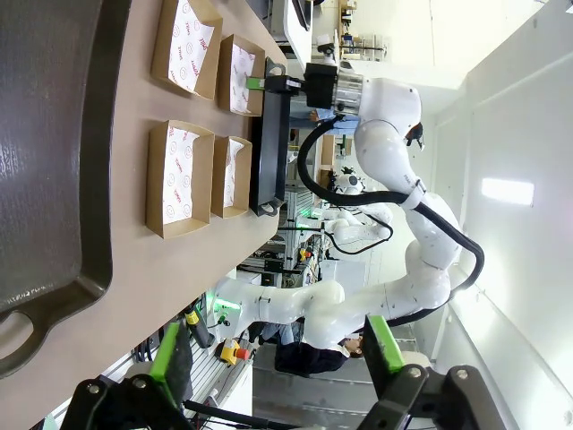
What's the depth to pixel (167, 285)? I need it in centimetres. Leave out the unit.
43.6

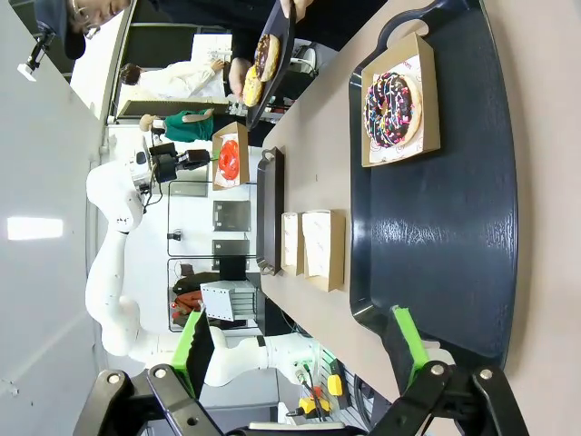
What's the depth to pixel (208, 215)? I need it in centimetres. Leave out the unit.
421.8

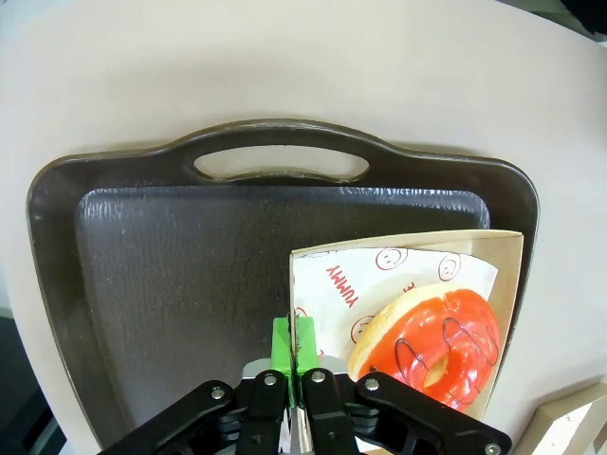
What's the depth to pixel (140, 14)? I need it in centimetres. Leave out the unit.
15.2

